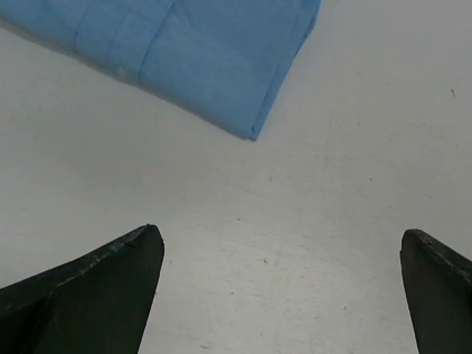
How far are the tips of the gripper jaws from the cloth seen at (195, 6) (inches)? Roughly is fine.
Measured at the fingertips, my distance to the cloth seen at (195, 6) is 13 inches.

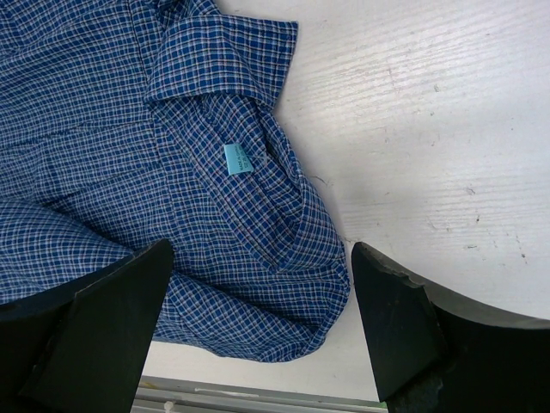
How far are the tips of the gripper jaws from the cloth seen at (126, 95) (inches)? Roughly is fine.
Measured at the fingertips, my distance to the cloth seen at (126, 95) is 8 inches.

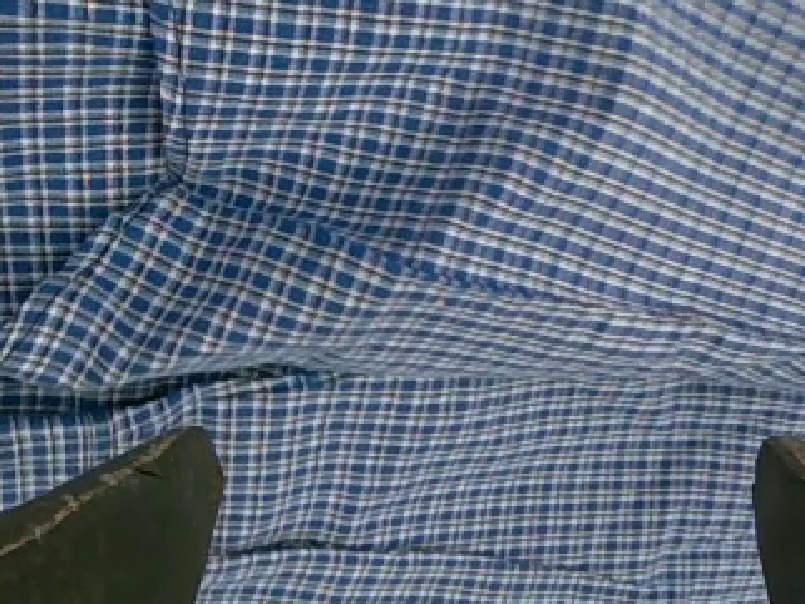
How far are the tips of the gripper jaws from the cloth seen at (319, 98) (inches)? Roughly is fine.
Measured at the fingertips, my distance to the cloth seen at (319, 98) is 4 inches.

